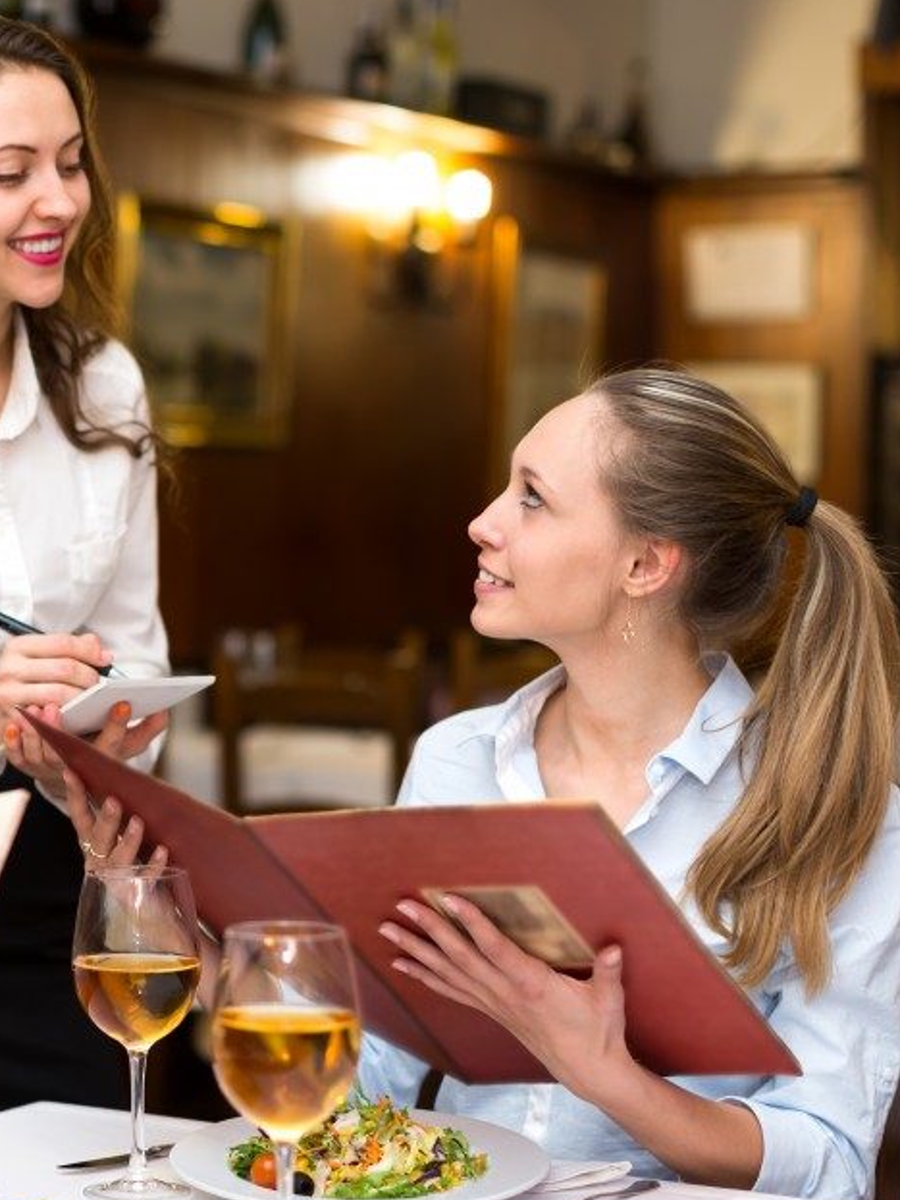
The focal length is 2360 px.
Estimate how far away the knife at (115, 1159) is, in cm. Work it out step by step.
Opposite edges: (61, 1171), (174, 1148)
Physical span across the line of sight ≈ 8.6 cm
Apparent span = √((174 - 61)² + (1171 - 1148)²) = 115 px
Distance = focal length · physical span / apparent span = 2360 · 8.6 / 115 = 176.5 cm
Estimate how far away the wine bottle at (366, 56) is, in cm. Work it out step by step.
Opposite edges: (373, 20), (371, 101)
Physical span across the line of sight ≈ 26.2 cm
Apparent span = √((373 - 371)² + (101 - 20)²) = 81 px
Distance = focal length · physical span / apparent span = 2360 · 26.2 / 81 = 763.4 cm
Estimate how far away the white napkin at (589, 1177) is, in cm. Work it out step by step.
Opposite edges: (544, 1177), (630, 1177)
Physical span across the line of sight ≈ 6.2 cm
Apparent span = 630 - 544 = 86 px
Distance = focal length · physical span / apparent span = 2360 · 6.2 / 86 = 170.1 cm
